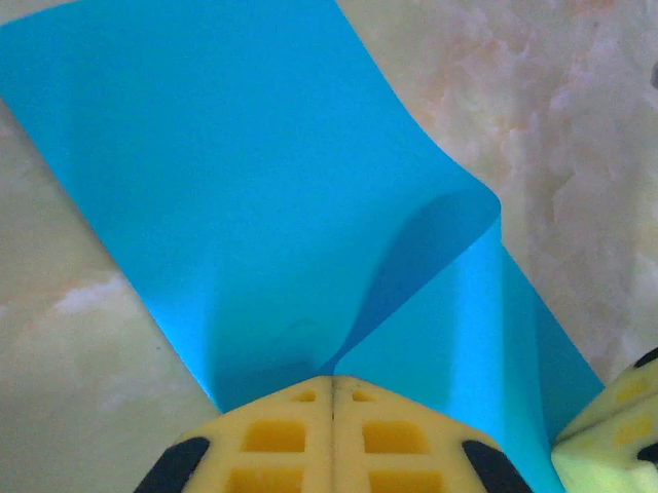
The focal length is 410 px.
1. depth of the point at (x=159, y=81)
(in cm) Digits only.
10.1
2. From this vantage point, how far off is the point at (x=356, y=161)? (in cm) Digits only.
11.7
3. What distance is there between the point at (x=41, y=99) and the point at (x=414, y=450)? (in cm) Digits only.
10.8
